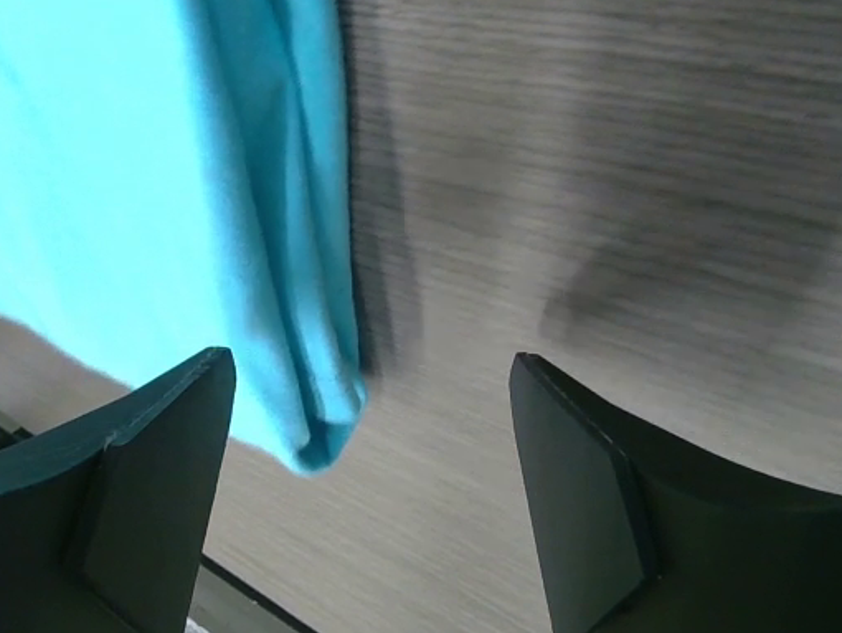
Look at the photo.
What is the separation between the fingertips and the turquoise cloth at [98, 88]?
approx. 3.7 inches
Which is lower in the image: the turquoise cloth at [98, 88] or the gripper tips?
the gripper tips
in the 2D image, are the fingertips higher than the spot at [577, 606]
yes
